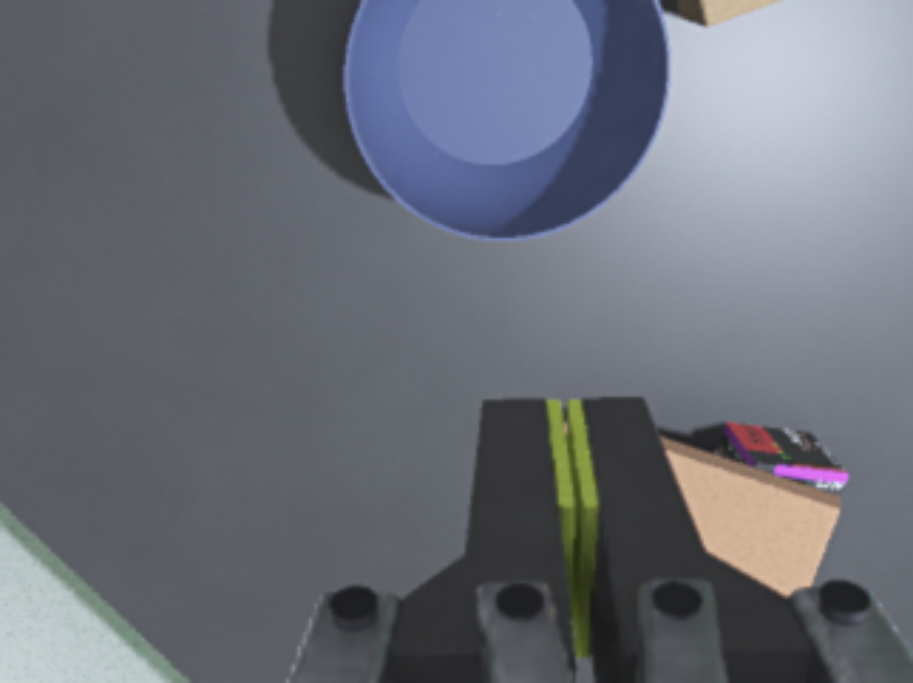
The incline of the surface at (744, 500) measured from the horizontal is 28°.
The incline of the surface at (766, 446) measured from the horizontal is 90°.
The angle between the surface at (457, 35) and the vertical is 90°.
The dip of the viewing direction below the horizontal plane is 66°.
